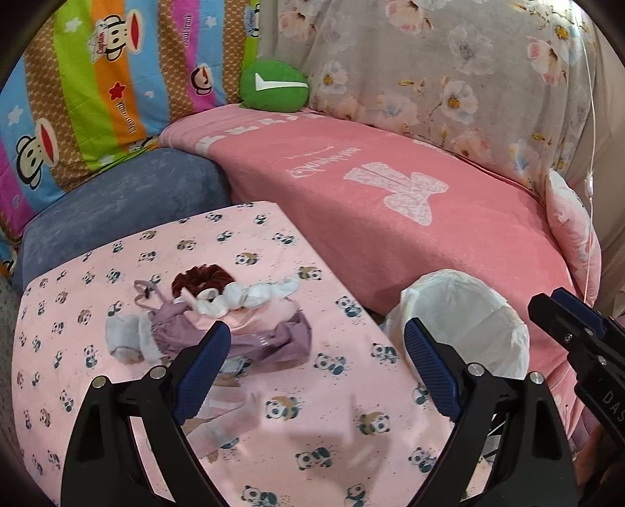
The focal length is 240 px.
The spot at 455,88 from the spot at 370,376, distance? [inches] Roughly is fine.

~38 inches

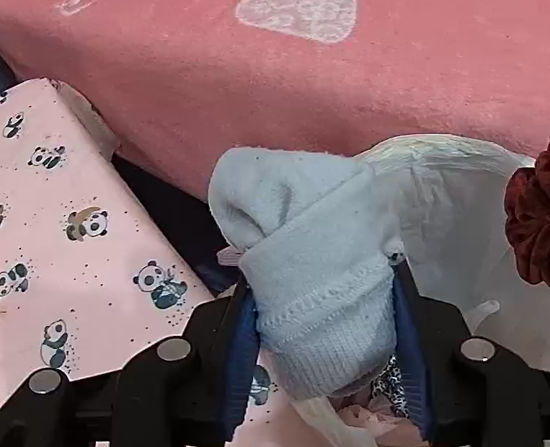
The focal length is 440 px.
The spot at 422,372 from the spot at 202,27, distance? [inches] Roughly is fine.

~13 inches

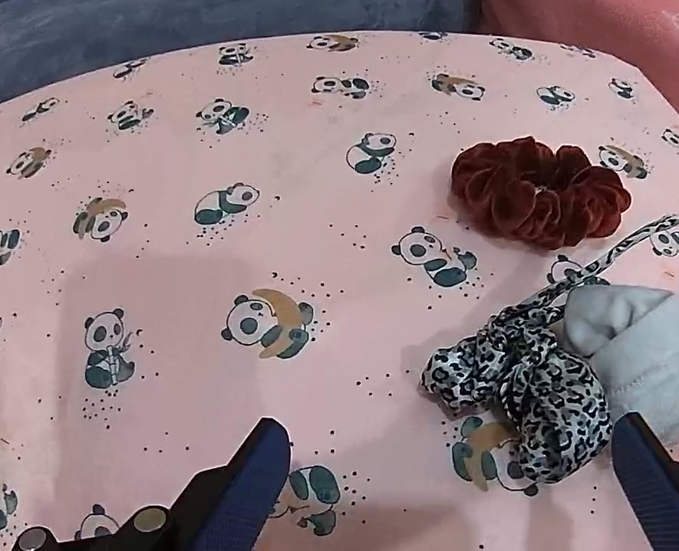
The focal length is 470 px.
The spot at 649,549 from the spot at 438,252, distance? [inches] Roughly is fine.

~6 inches

